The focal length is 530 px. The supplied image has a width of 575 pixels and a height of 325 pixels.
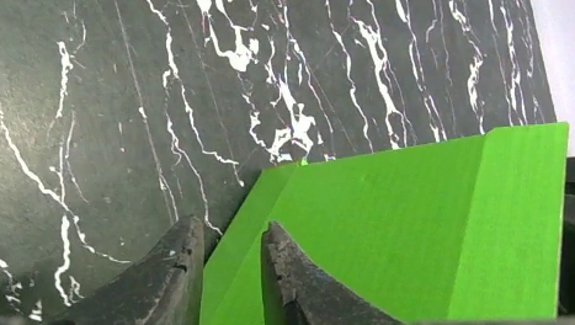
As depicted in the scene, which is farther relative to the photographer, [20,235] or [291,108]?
[291,108]

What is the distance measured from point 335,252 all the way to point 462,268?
0.040m

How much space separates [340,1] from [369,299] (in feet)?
0.738

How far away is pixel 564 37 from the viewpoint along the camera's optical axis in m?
0.678

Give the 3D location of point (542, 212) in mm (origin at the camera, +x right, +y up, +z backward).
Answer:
(73, -14, -161)

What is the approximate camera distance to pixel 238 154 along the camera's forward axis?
0.796 ft

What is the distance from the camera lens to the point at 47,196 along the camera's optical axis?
6.69 inches

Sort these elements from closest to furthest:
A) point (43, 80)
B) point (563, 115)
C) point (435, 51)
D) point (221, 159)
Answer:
point (43, 80), point (221, 159), point (435, 51), point (563, 115)

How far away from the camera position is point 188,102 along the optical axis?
8.81 inches

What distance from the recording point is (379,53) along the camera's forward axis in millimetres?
357

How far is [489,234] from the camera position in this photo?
0.159m

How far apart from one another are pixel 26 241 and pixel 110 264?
32mm

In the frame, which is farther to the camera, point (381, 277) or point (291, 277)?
point (381, 277)

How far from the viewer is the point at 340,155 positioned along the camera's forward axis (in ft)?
1.003

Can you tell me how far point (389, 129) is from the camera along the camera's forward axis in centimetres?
35.2

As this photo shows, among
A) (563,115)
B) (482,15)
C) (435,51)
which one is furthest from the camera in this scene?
(563,115)

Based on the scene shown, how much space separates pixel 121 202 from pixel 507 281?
12.9 centimetres

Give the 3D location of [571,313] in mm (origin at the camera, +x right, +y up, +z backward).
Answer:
(103, -55, -203)

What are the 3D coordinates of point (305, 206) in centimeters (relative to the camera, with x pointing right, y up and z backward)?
(0.7, -1.7, -20.5)

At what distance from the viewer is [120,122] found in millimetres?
196

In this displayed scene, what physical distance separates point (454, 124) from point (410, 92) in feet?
0.239

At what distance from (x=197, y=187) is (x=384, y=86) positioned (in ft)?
0.588
